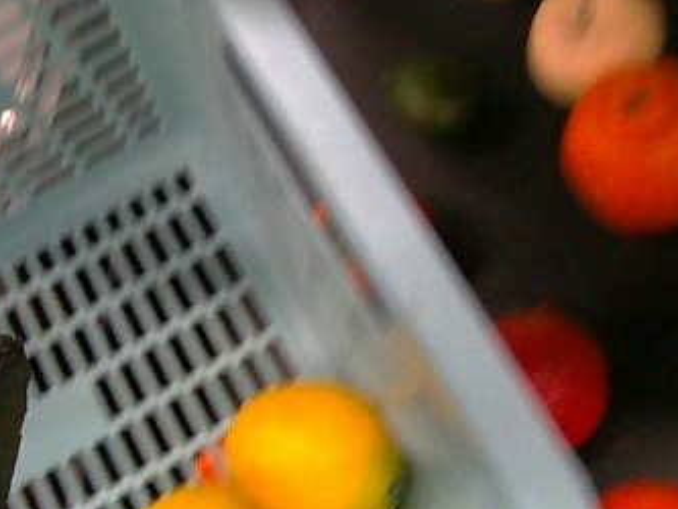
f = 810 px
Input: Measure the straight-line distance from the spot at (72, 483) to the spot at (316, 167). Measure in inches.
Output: 9.9
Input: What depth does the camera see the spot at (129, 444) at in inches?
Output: 15.8
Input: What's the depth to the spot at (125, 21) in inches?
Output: 12.6
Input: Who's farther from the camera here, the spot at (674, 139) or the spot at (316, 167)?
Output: spot at (674, 139)
